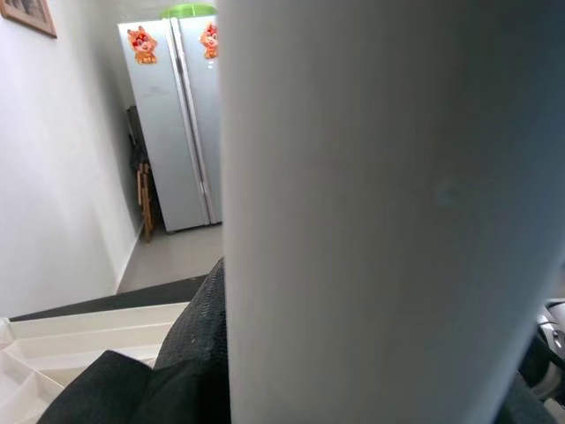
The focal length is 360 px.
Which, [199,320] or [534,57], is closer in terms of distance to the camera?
[534,57]

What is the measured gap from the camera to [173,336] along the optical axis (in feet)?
0.242

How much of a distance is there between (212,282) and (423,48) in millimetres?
64

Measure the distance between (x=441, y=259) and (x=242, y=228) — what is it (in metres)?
0.030

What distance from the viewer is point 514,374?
0.218 feet

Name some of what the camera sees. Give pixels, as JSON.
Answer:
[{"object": "refrigerator", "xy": [172, 123]}]

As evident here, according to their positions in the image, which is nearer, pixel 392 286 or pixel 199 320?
pixel 392 286

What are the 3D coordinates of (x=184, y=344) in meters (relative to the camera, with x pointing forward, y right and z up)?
(0.070, -0.020, -0.026)

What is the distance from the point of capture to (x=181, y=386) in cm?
6.3

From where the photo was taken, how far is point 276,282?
5.5 centimetres

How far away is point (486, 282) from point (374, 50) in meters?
0.035

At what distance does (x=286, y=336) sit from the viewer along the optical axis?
0.187ft

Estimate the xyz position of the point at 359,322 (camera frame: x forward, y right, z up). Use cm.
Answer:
(5.2, 1.1, -1.6)

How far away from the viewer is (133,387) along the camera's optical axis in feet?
0.209

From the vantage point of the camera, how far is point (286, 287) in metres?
0.055

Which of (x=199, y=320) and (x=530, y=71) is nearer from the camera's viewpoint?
(x=530, y=71)

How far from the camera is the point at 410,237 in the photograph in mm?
48

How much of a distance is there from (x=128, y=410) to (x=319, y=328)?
0.117 ft
